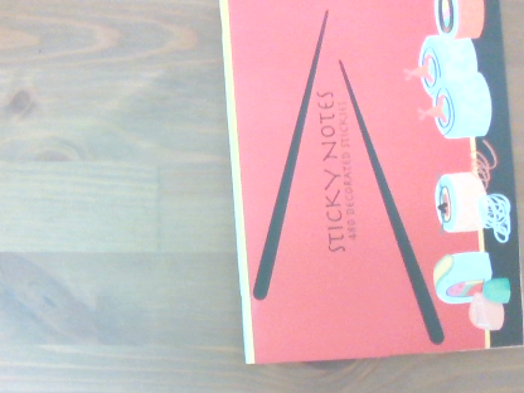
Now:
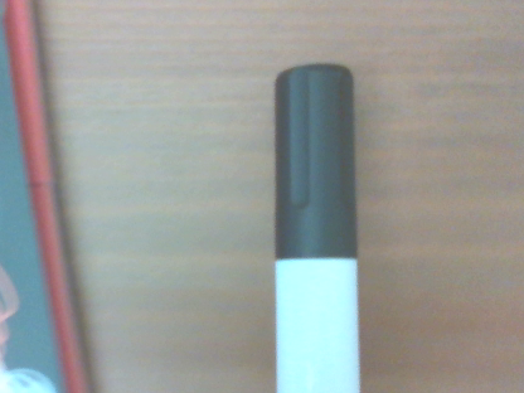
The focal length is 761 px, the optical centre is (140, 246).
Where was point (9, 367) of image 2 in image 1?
[488, 193]
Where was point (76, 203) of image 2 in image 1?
[514, 122]
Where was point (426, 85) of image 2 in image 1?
out of view
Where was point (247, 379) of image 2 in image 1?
out of view
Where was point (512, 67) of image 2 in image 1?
out of view
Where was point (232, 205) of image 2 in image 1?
out of view
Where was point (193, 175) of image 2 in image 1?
out of view
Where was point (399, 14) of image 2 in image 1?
out of view
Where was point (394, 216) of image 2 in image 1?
out of view
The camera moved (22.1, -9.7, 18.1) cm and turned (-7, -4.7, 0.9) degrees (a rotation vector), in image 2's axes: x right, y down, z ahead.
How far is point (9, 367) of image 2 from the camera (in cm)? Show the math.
In image 1: (488, 193)
Lens distortion: small
With the camera's turn undone = (488, 193) rotated by (7, 4.7, -0.9) degrees = (572, 88)
Shift in x = 572 - 9 = 563 px
Pixels from centre = 572 - 140 = 432 px
Depth = (focal length * move right - pixels from centre * move ahead) / shift = (761 * 22.1 - 432 * 18.1) / 563 = (16818.1 - 7819.2) / 563 = 8998.9 / 563 = 16.0 cm
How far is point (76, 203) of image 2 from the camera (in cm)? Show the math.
In image 1: (514, 122)
Lens distortion: small
With the camera's turn undone = (514, 122) rotated by (7, 4.7, -0.9) degrees = (605, 9)
Shift in x = 605 - 76 = 529 px
Pixels from centre = 605 - 140 = 465 px
Depth = (focal length * move right - pixels from centre * move ahead) / shift = (761 * 22.1 - 465 * 18.1) / 529 = (16818.1 - 8416.5) / 529 = 8401.6 / 529 = 15.9 cm
